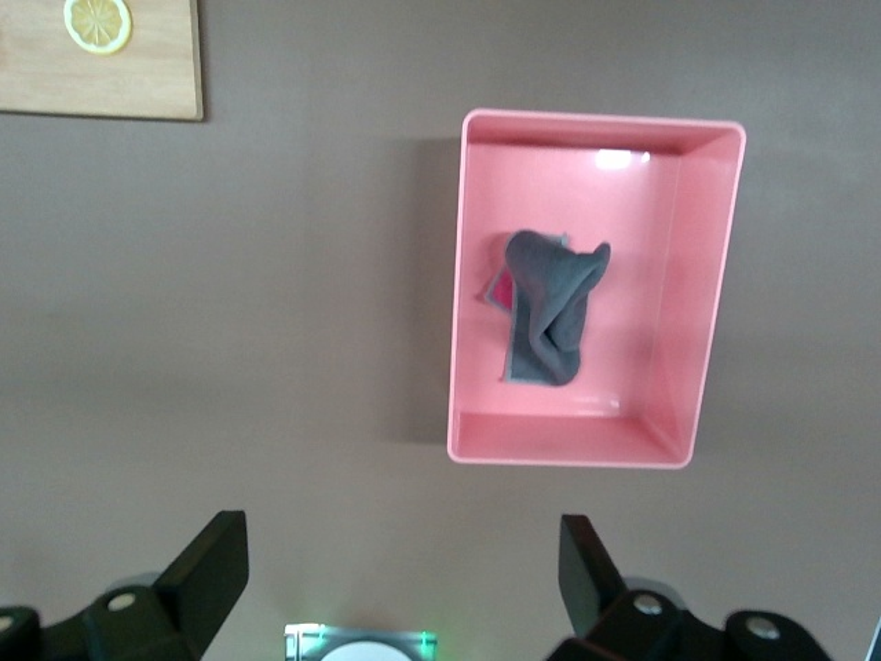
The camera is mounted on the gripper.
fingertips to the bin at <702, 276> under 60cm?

yes

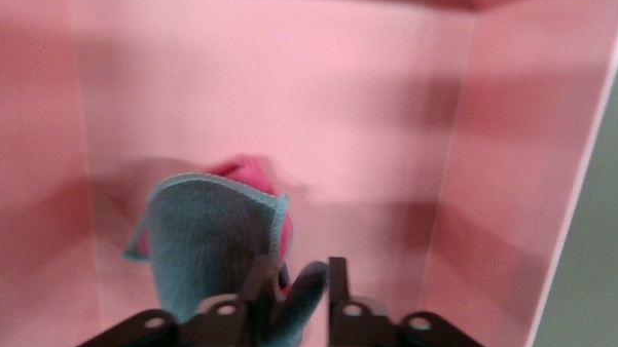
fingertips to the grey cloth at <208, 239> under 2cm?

no

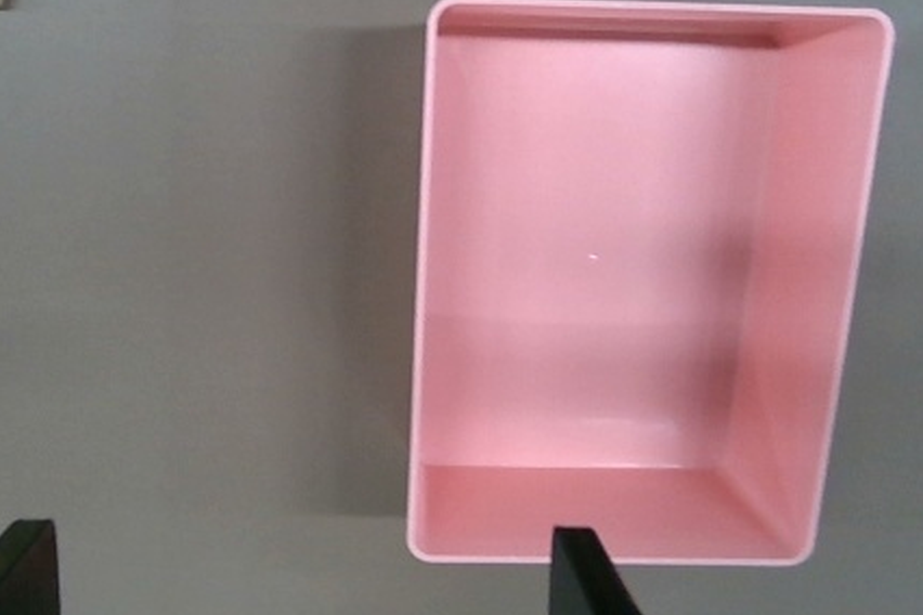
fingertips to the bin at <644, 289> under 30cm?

no

